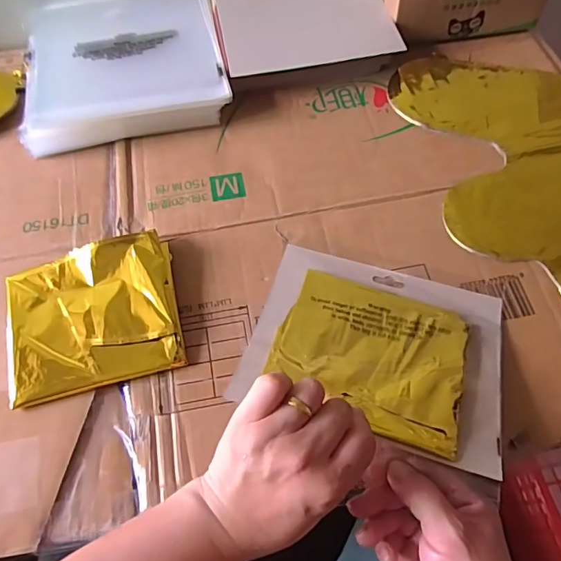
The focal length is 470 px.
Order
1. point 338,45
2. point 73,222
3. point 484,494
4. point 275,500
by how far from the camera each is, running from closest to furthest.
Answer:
1. point 275,500
2. point 484,494
3. point 73,222
4. point 338,45

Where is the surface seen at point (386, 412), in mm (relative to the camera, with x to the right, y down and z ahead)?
(75, 93, 333)

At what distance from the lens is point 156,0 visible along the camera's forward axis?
2.009 feet

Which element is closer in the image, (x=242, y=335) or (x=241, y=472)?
(x=241, y=472)

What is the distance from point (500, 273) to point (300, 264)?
0.180 metres

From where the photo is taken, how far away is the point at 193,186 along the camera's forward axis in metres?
0.487

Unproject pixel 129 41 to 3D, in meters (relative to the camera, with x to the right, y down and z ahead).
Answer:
(-0.181, -0.286, 0.568)

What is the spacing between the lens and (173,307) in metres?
0.410

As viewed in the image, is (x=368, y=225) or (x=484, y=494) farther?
(x=368, y=225)

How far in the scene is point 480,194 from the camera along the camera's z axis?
46.3 cm

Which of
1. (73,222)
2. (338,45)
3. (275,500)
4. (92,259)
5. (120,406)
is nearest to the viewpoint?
(275,500)

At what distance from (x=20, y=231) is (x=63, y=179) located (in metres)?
0.073

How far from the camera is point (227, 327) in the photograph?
41.0 cm

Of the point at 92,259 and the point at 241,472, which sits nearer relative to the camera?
the point at 241,472

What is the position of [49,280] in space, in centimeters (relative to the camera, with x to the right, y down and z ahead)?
(-20.6, 0.0, 41.9)

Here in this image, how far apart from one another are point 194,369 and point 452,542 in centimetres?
22.4

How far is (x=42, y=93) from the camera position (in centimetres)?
51.3

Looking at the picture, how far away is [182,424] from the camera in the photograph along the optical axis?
37.4cm

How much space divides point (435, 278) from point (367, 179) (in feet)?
0.413

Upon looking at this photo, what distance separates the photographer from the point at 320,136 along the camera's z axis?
51.8 cm

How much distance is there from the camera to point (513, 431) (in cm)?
36.3

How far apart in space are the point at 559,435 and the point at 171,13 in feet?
2.025
